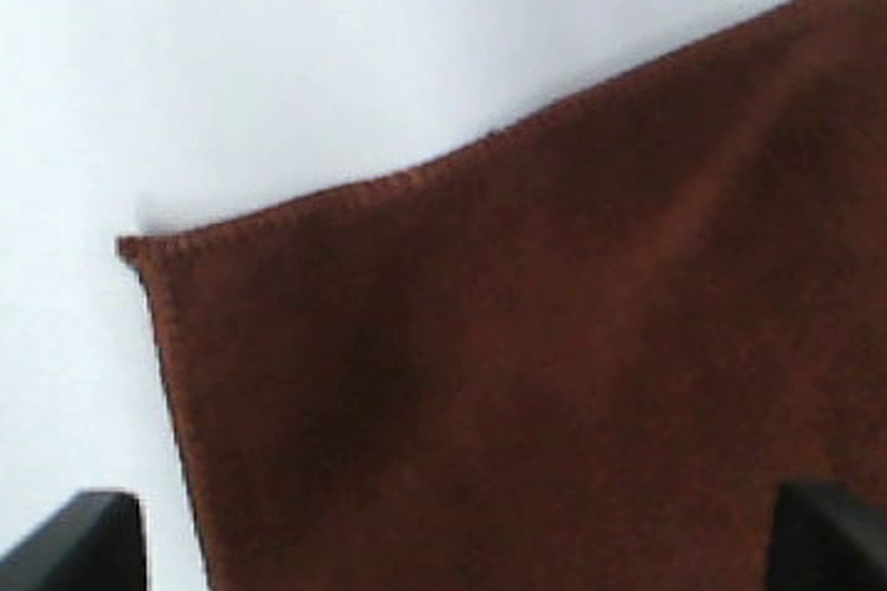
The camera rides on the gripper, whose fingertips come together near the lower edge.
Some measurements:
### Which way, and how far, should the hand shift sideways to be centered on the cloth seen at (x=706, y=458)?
right by 4.7 centimetres

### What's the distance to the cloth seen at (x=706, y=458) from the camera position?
~22.2 centimetres

